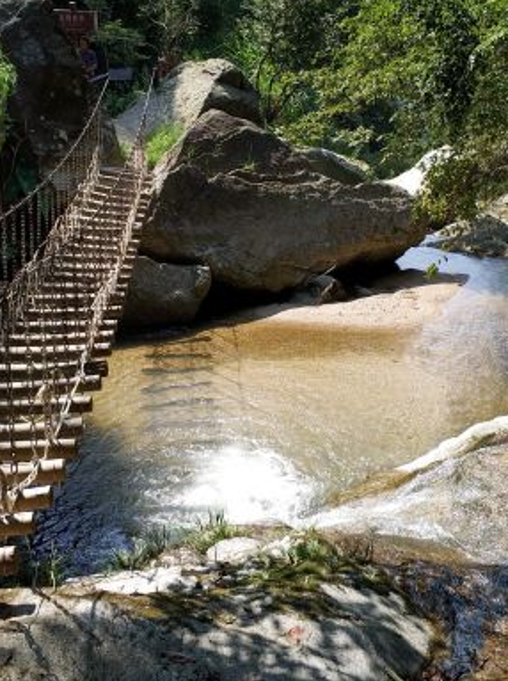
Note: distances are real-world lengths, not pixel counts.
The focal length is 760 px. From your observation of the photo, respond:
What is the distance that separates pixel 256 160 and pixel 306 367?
3.39 meters

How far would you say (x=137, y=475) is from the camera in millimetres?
5520

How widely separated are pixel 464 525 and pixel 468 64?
9.72 ft

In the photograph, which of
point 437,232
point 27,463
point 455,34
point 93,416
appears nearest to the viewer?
point 27,463

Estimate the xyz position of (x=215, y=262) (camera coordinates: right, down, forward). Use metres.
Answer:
(-0.46, -0.95, 9.11)

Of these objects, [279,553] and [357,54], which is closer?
[279,553]

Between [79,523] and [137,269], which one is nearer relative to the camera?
[79,523]

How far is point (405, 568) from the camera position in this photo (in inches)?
118

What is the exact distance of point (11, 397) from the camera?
11.0ft

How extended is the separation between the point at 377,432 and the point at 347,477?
0.76 meters

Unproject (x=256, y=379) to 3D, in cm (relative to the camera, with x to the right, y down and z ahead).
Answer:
(3, 34, 707)

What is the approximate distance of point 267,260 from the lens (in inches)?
364

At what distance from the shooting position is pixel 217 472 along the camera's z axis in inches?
217

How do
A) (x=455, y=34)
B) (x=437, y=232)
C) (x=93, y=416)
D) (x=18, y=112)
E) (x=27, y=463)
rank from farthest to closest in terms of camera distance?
(x=437, y=232), (x=18, y=112), (x=93, y=416), (x=455, y=34), (x=27, y=463)

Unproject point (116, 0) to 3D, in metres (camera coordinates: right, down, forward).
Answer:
(-2.87, -7.07, 15.23)

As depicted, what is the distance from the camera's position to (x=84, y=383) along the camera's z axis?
3.60m

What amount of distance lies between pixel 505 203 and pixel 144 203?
8.11 m

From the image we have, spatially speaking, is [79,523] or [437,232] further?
[437,232]

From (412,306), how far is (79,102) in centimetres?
472

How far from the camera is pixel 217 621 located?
2309mm

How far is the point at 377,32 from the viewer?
5.29 meters

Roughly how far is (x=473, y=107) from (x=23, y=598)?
421 cm

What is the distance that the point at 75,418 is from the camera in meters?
3.11
